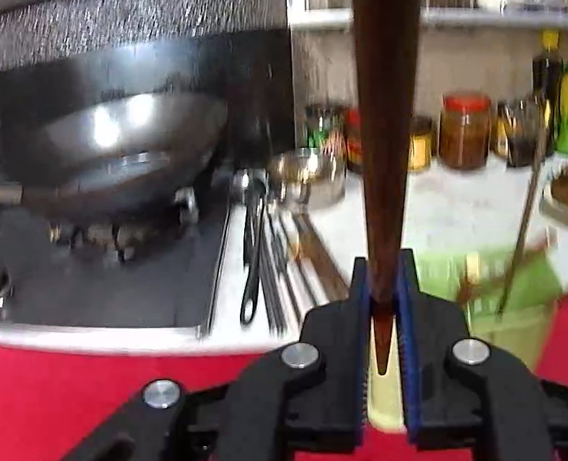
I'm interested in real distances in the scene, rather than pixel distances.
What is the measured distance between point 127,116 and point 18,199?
317 millimetres

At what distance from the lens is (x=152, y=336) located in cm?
46.1

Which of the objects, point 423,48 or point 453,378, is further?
point 423,48

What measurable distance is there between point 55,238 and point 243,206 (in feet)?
1.000

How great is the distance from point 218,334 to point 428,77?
1.859 ft

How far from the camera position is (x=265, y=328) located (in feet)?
1.542

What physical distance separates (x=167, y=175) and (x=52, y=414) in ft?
0.979

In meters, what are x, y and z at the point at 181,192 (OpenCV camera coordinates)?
(-0.148, -0.051, 0.622)

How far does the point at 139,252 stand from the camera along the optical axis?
1.951ft

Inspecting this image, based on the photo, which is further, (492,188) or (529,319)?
(492,188)

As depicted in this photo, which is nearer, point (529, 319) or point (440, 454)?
point (529, 319)

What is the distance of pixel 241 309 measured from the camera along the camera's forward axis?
1.632ft

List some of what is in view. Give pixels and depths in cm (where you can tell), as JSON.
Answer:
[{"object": "green utensil holder", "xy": [519, 292], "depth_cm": 31.9}, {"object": "bench", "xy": [450, 212], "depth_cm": 62.5}, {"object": "gold-capped brown chopstick", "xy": [384, 41]}]

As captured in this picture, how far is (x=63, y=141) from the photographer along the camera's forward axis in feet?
2.169

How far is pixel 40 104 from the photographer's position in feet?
2.442

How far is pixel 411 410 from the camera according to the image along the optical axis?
2.81 inches

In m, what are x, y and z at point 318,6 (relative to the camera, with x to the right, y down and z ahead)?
(0.040, -0.317, 0.569)

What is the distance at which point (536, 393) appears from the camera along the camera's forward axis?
0.204 ft
